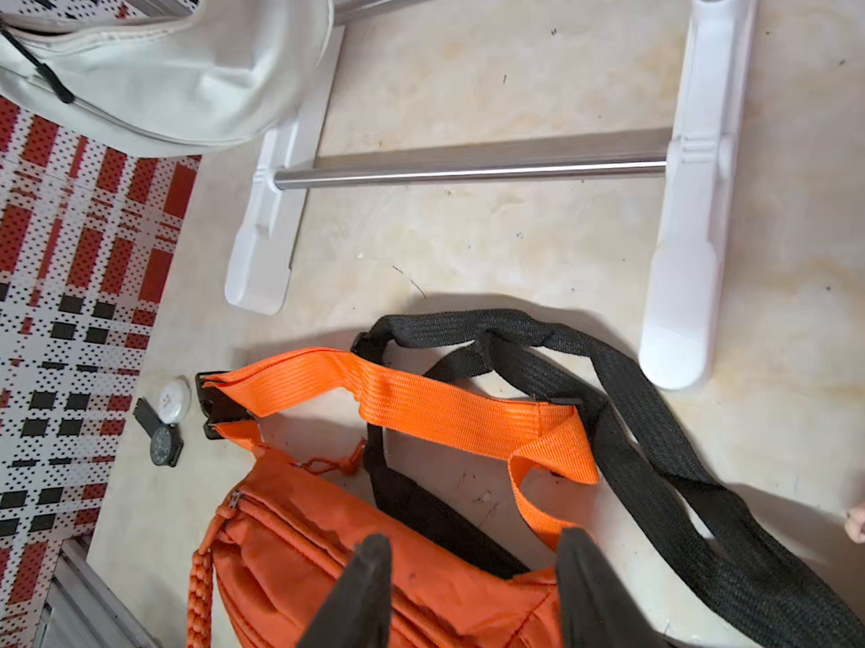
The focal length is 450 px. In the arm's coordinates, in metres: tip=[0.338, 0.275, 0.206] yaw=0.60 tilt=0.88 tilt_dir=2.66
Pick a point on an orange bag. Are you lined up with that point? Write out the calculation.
Orange bag: at (476, 643)
Where the gripper would land, going straight down: (635, 502)
Error right in the image ≈ -0.068 m
Error up in the image ≈ -0.059 m
Image right, in the arm's axes = (cos(yaw), sin(yaw)) = (cos(0.60), sin(0.60)) = (0.825, 0.565)
Image up, in the arm's axes = (-sin(yaw), cos(yaw)) = (-0.565, 0.825)
Move = error right * image right + error up * image up = -0.068 * (0.825, 0.565) + (-0.059) * (-0.565, 0.825) = (-0.023, -0.087) m
Goal = tip + move = (0.338, 0.275) + (-0.023, -0.087) = (0.315, 0.188) m
Distance to move = sqrt((-0.023)^2 + (-0.087)^2) = 0.090 m
Lined up (within 0.02 m)? 0.090 >= 0.02, so no
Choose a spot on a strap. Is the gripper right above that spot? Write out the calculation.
Strap: at (749, 579)
Where the gripper would land, going straight down: (635, 502)
Error right in the image ≈ 0.049 m
Error up in the image ≈ -0.029 m
Image right, in the arm's axes = (cos(yaw), sin(yaw)) = (cos(0.60), sin(0.60)) = (0.825, 0.565)
Image up, in the arm's axes = (-sin(yaw), cos(yaw)) = (-0.565, 0.825)
Move = error right * image right + error up * image up = 0.049 * (0.825, 0.565) + (-0.029) * (-0.565, 0.825) = (0.057, 0.004) m
Goal = tip + move = (0.338, 0.275) + (0.057, 0.004) = (0.395, 0.279) m
Distance to move = sqrt(0.057^2 + 0.004^2) = 0.057 m
Lined up (within 0.02 m)? 0.057 >= 0.02, so no
